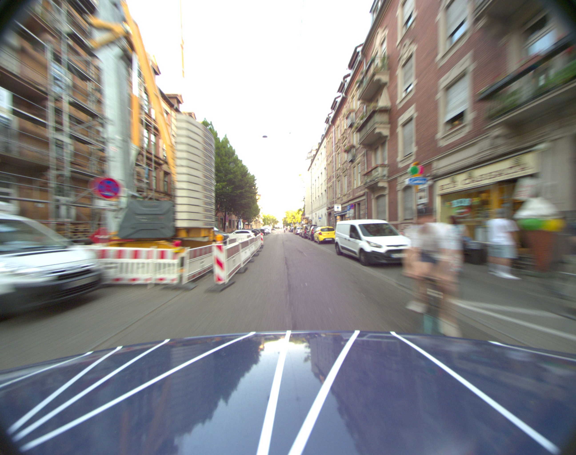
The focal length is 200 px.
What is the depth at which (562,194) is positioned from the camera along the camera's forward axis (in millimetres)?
5072

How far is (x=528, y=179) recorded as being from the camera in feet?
18.9

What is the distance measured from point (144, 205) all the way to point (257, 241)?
7220 millimetres

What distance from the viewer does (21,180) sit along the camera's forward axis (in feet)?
32.9

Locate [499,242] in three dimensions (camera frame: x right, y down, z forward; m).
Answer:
(5.53, 0.34, 5.33)

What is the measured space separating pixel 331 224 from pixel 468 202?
20.3 meters

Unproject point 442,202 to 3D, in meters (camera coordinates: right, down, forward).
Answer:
(6.91, -1.20, 9.09)

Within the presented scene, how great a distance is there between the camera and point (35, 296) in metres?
3.30

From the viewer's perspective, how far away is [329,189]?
29.6 metres

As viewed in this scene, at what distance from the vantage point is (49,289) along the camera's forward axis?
11.5 feet

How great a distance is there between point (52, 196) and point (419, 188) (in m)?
19.9

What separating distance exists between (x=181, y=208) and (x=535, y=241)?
10.2m

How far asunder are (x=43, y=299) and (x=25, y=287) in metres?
0.29

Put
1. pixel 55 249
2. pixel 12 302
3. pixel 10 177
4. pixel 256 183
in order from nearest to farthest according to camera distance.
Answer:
pixel 12 302, pixel 55 249, pixel 10 177, pixel 256 183

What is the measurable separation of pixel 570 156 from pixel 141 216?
1257cm

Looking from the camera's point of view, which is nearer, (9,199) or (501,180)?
(501,180)

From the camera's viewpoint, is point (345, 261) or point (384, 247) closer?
point (384, 247)

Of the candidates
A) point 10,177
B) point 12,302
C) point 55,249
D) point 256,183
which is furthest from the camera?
point 256,183

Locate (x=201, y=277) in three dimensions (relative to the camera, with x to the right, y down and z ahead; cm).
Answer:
(-287, 155, 660)

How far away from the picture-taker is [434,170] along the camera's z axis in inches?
363

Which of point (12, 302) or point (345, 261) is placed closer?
point (12, 302)

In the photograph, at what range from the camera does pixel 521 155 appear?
589 cm

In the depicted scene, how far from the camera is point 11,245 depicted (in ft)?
12.6
